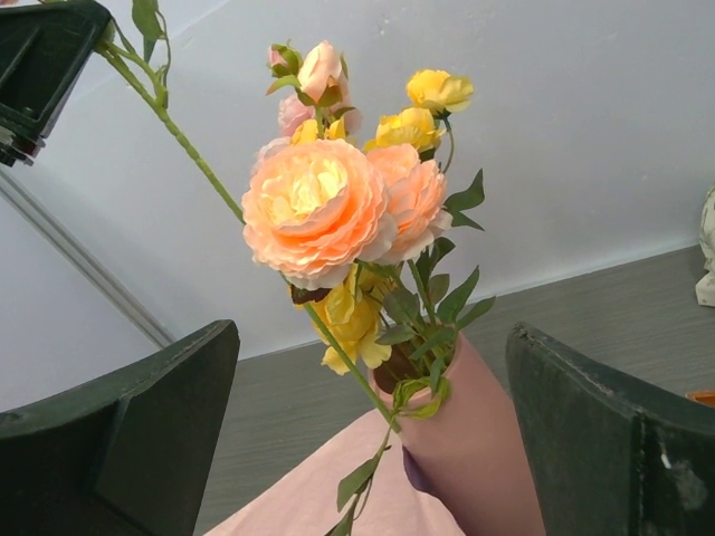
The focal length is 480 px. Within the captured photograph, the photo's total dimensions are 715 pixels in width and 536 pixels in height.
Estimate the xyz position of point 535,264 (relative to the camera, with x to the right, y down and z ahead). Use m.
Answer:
(0.294, -0.006, 0.784)

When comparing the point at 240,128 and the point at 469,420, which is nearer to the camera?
the point at 469,420

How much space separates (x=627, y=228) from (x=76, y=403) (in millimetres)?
779

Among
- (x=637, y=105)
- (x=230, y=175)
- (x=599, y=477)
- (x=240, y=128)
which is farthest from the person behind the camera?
(x=230, y=175)

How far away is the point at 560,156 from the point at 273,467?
25.43 inches

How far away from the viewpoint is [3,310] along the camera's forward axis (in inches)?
33.74

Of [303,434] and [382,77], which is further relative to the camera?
[303,434]

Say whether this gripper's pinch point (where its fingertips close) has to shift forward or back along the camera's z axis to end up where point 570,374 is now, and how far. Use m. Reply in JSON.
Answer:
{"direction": "back", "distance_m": 0.051}

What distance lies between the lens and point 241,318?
102.8 cm

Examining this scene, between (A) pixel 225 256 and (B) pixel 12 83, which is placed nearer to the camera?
(B) pixel 12 83

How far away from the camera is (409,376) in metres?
0.37

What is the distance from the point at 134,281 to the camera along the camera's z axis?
40.65 inches

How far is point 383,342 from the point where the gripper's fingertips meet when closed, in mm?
219

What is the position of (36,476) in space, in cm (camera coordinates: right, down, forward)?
(-4.2, 2.7, 6.4)

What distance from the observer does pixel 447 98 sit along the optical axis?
401mm

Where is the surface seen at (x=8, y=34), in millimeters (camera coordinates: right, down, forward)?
(-175, -117, 249)

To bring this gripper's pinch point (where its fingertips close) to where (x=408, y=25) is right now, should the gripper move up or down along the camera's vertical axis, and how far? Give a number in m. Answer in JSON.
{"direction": "up", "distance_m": 0.333}

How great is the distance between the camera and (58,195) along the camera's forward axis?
0.94 metres

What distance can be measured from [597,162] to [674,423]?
2.252 ft

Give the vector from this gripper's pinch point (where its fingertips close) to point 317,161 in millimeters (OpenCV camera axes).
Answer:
(-22, -71, 86)

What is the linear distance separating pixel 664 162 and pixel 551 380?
67.6 cm

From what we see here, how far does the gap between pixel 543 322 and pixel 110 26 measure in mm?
649

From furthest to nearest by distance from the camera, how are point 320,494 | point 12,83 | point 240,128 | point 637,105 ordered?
1. point 240,128
2. point 320,494
3. point 637,105
4. point 12,83

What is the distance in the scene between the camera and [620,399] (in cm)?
8.3

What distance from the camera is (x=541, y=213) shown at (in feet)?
2.40

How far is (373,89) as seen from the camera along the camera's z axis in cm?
68.1

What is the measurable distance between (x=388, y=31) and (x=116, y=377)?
63.1 centimetres
